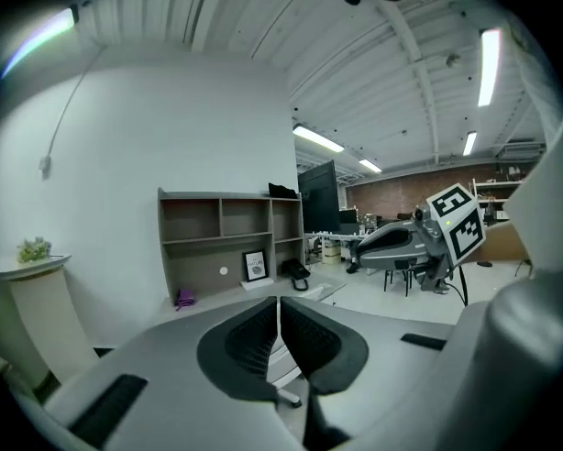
The surface at (226, 188) appears at a camera distance of 832 mm.
Looking at the surface at (153, 259) and the surface at (245, 260), what sits nearer the lens is the surface at (153, 259).
Between the surface at (199, 305) and the surface at (193, 218), the nearer to the camera turns out to be the surface at (199, 305).
From the viewpoint of this photo, the surface at (357, 224) is 2654 mm away.
The range from the camera to the surface at (215, 127) is 770 mm.
In the real scene, the surface at (245, 260) and the surface at (357, 224) are separated by 2537 mm, point to point.
The vector from the surface at (153, 259) to the surface at (199, 305) has a length of 368 mm.
Straight-line distance, the surface at (215, 127) to the surface at (226, 188): 440 mm.
